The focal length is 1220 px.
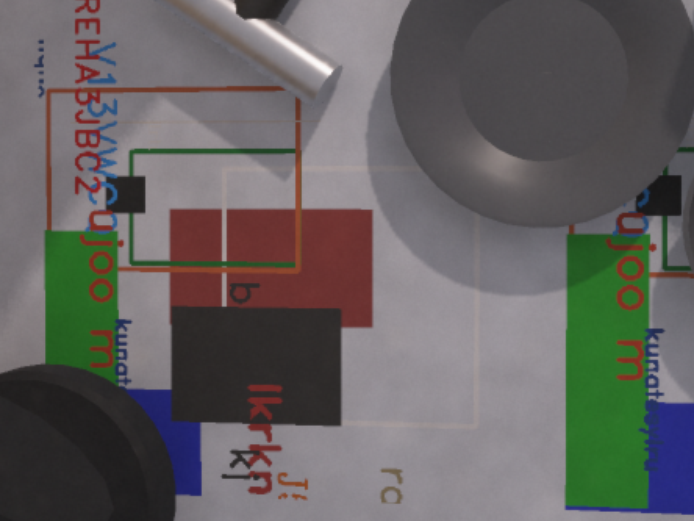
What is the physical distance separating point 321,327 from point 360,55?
145mm

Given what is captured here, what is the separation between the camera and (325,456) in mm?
653

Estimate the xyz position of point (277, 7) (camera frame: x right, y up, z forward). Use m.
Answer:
(-0.036, 0.130, 0.627)

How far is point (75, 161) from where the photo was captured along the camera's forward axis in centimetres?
67.1

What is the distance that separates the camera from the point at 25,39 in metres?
0.673

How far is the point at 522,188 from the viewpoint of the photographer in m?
0.615

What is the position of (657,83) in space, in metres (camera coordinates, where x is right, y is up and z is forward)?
(0.154, 0.088, 0.600)

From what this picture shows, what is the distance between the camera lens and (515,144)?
622 millimetres

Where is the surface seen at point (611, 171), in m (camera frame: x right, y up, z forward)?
(0.133, 0.045, 0.605)

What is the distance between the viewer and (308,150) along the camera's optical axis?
64.6cm

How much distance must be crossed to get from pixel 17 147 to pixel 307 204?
165 millimetres

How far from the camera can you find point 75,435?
0.641m

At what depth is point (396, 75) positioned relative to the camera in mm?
616

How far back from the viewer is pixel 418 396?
25.28 inches
